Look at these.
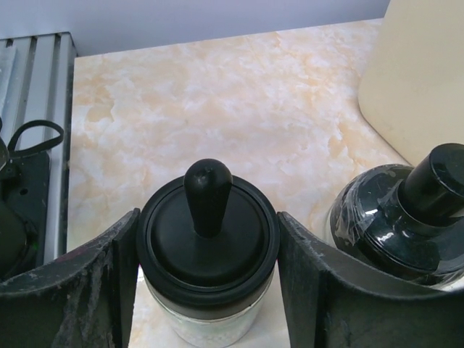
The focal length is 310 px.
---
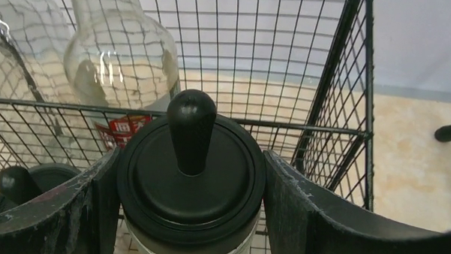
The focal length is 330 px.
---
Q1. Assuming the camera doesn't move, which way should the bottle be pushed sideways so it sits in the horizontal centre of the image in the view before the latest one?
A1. left

